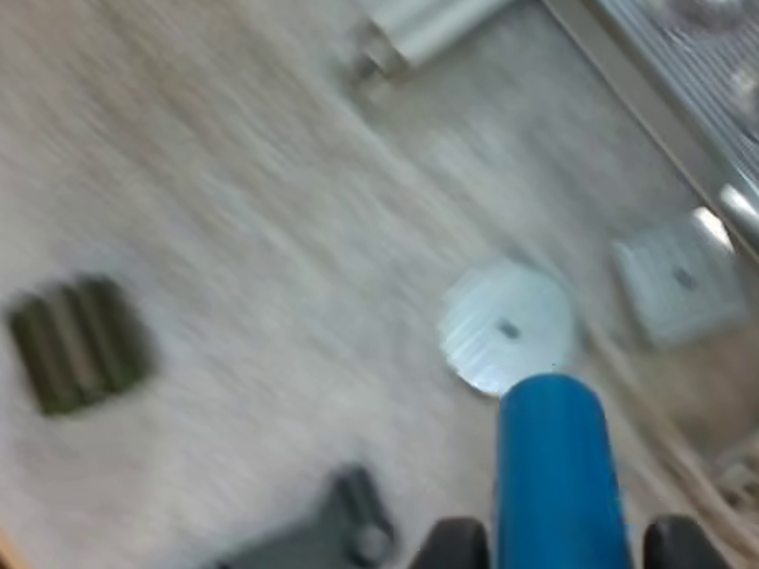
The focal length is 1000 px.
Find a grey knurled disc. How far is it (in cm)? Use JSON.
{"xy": [508, 323], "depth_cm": 36.5}
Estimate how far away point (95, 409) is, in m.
0.39
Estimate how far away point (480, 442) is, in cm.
38.5
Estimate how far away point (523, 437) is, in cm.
13.4
